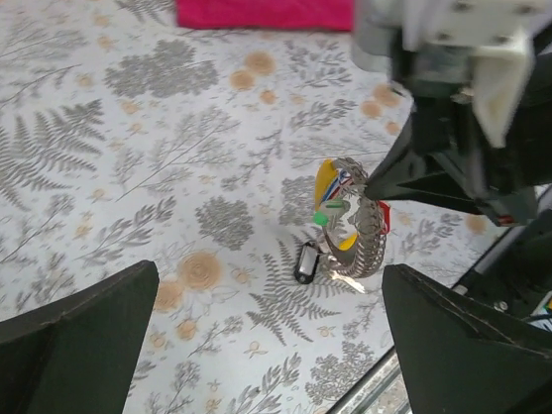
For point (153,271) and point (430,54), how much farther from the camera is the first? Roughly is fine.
Around 4 centimeters.
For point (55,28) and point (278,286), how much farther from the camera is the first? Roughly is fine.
Around 6 centimeters.
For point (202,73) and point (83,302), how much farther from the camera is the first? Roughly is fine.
Around 38 centimeters.
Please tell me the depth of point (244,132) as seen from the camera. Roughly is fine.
Around 46 centimeters.
